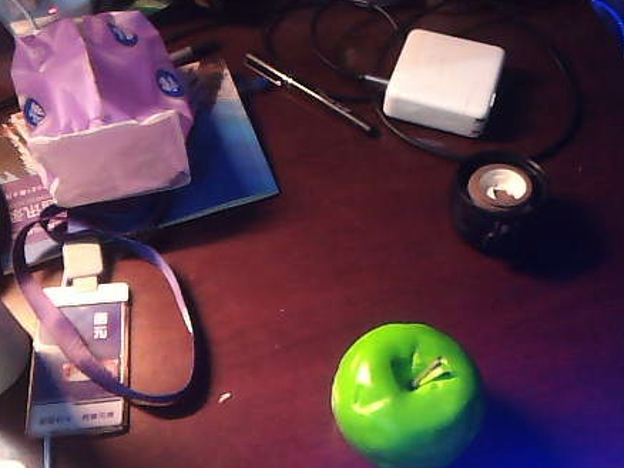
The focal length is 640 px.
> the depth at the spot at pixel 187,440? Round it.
around 38 centimetres
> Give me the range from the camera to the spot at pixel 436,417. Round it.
around 32 centimetres
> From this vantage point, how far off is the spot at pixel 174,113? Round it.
around 43 centimetres
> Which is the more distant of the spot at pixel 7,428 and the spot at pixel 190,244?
the spot at pixel 190,244
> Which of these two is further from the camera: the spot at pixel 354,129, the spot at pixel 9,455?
the spot at pixel 354,129
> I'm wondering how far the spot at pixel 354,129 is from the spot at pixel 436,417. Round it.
around 27 centimetres
